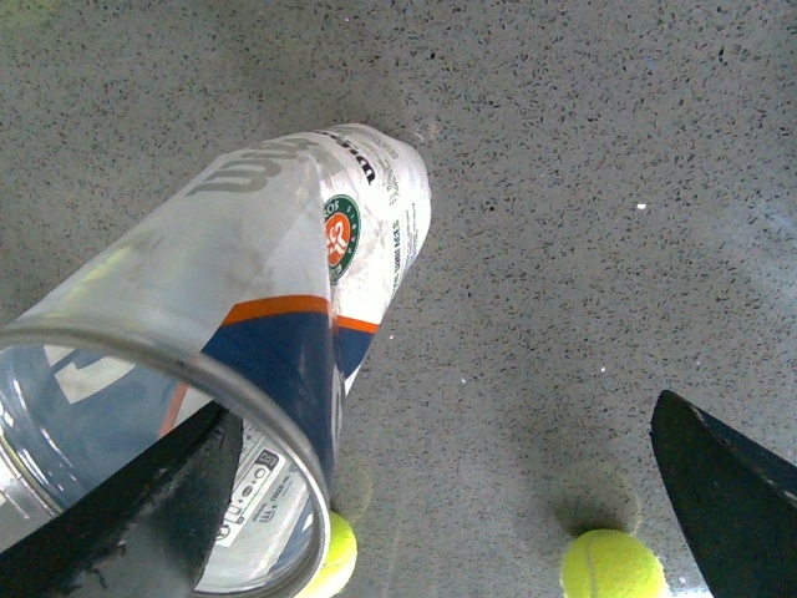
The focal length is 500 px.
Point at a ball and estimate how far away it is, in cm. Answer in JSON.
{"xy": [607, 563], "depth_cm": 33.5}
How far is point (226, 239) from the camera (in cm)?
10.5
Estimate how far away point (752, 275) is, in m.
0.262
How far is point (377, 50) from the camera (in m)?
0.240
